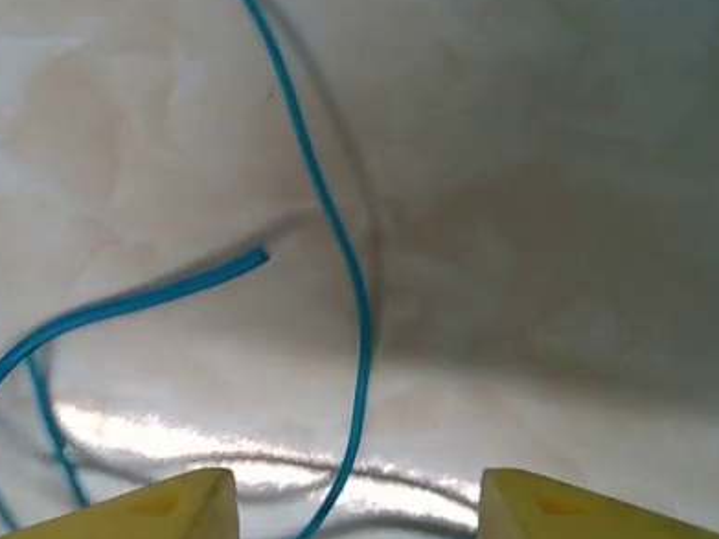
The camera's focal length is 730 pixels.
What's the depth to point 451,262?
12.0 cm

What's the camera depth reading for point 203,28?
11.8 cm

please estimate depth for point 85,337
13.4 cm

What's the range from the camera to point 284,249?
12.4 cm

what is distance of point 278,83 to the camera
11.8 cm

